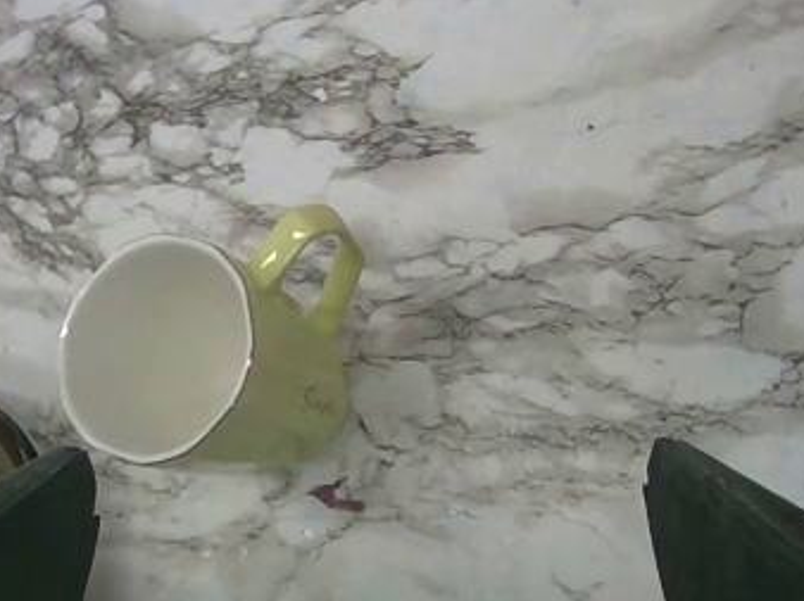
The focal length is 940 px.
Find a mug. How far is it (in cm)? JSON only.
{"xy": [191, 359], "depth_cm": 37.2}
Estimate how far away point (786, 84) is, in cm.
38.6
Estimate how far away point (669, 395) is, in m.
0.37
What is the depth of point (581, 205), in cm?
40.5
